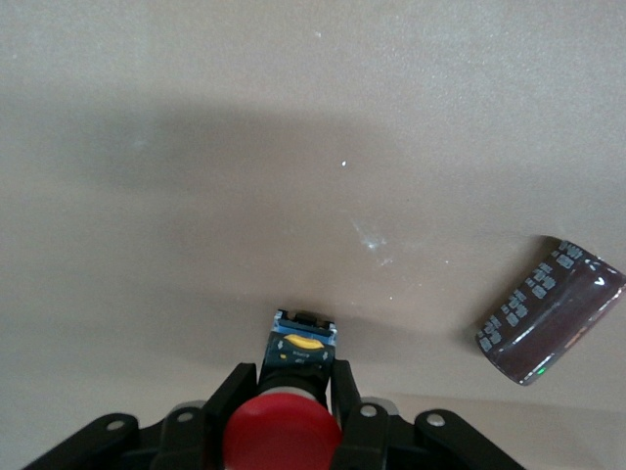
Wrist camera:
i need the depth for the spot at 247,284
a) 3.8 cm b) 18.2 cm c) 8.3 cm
b)
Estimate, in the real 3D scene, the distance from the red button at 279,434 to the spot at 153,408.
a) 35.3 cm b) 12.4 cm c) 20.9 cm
b)
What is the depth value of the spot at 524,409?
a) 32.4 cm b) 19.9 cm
b)
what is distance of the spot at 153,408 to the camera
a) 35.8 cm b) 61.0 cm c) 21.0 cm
c)
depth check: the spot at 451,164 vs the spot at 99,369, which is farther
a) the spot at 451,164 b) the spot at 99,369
b)
